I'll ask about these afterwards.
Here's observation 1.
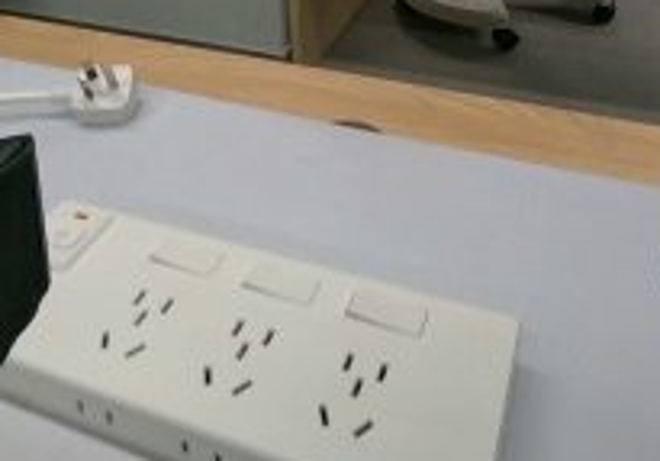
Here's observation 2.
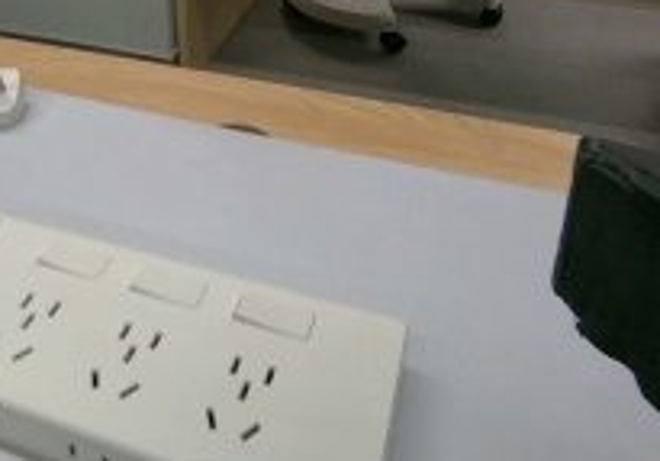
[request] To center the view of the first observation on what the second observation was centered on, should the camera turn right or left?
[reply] right
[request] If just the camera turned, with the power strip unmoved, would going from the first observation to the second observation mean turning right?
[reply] yes
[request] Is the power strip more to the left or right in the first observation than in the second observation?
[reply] right
